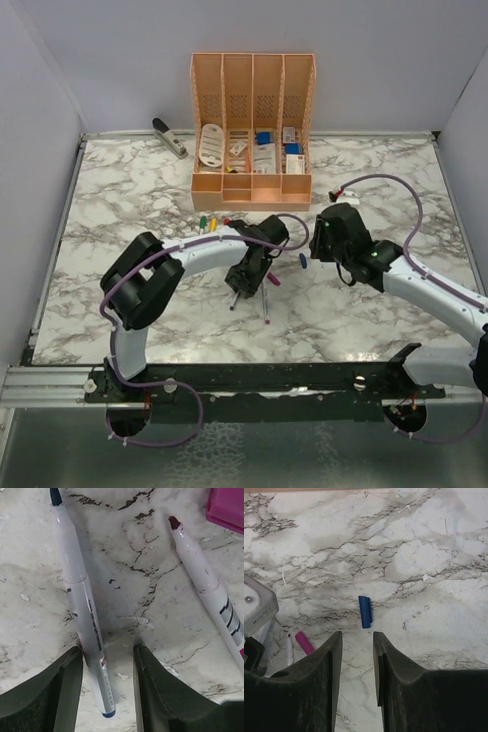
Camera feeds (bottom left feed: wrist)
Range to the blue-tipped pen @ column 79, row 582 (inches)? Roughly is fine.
5
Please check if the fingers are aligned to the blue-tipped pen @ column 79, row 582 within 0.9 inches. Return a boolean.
false
